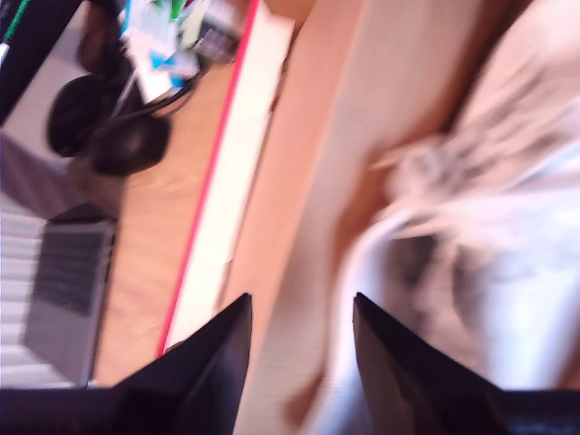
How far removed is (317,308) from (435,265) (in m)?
0.059

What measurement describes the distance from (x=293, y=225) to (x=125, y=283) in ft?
1.342

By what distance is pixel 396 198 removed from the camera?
0.549ft

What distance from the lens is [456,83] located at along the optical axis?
0.741 feet

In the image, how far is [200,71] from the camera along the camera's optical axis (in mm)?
492

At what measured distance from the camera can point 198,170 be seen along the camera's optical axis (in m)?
0.464

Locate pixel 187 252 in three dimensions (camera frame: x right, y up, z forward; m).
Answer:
(-0.096, -0.031, 0.367)

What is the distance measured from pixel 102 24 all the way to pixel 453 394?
61.9cm

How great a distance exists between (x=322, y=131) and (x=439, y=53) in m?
0.082

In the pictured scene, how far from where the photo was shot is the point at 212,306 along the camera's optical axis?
1.222 feet

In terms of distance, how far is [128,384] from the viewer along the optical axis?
79 millimetres

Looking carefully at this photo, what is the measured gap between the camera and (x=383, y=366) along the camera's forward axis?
0.099m

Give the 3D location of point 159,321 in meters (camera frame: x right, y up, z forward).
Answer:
(-0.148, -0.114, 0.452)

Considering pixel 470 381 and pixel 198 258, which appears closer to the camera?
pixel 470 381

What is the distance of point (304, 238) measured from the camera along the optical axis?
7.45 inches

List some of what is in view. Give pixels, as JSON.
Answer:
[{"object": "laptop", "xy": [64, 290]}, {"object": "blurred shoe", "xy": [507, 272]}]

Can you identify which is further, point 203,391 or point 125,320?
point 125,320

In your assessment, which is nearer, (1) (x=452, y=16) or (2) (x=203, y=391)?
(2) (x=203, y=391)
